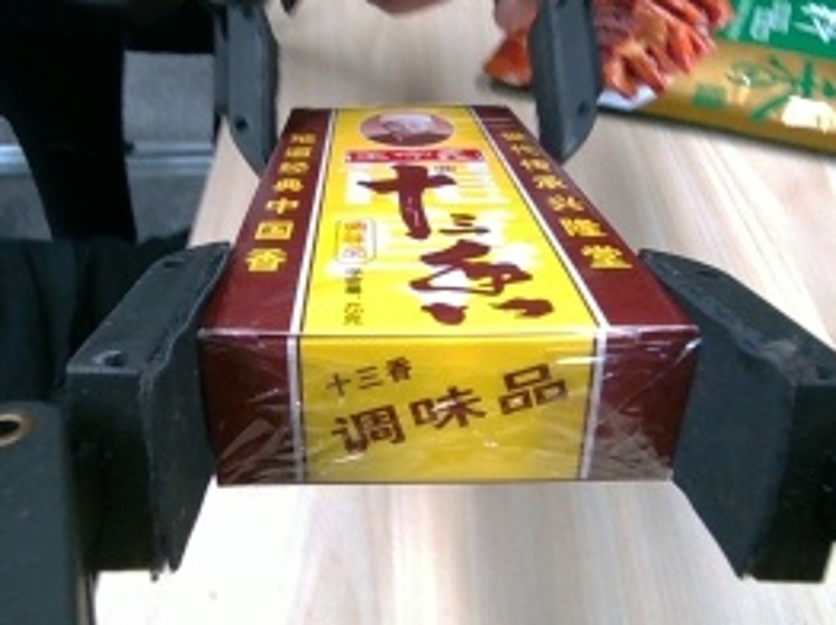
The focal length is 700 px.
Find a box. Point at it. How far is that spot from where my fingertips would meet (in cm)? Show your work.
Where the fingertips would meet: at (417, 283), depth: about 11.2 cm
Box: at (451, 339), depth: about 7.8 cm
Ahead = object depth - fingertip depth = 7.8 - 11.2 = -3.4 cm
Right of the fingertips: about 0.1 cm
Down from the fingertips: about 0.4 cm
Total distance = sqrt(ahead^2 + right^2 + down^2) = sqrt((-3.4)^2 + 0.1^2 + 0.4^2) = 3.4 cm
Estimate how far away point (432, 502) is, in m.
0.204
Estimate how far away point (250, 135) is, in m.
0.161
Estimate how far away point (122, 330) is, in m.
0.074
